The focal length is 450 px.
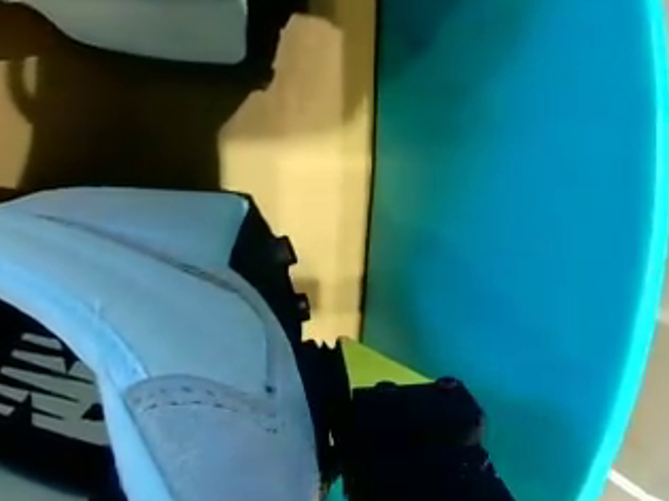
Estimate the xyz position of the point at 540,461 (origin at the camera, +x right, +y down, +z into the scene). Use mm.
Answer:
(55, 59, 104)

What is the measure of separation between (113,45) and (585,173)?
16.4cm

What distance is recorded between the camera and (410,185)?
16.8 cm

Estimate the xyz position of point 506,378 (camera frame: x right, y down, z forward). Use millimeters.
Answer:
(49, 38, 119)

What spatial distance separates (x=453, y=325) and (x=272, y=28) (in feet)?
0.450

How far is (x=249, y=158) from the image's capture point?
0.178m

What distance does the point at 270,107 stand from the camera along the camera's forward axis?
0.580 feet

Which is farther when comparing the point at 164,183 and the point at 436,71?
the point at 164,183

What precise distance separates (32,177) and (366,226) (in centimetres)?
14.5

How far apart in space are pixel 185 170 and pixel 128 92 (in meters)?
0.040

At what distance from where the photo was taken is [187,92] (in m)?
0.164

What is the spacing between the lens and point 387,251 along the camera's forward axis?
18.6cm

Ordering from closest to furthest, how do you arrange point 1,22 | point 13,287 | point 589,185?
point 13,287 < point 589,185 < point 1,22

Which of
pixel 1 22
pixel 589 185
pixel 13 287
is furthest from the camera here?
pixel 1 22

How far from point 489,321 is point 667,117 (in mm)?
76

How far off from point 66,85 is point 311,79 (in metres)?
0.103

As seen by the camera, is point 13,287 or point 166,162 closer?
point 13,287

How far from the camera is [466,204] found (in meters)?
0.137

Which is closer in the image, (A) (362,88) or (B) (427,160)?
(B) (427,160)

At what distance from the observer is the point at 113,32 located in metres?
0.134

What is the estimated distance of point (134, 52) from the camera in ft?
0.482

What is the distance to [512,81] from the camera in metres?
0.112

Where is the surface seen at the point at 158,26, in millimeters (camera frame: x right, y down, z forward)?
(-62, -77, 134)
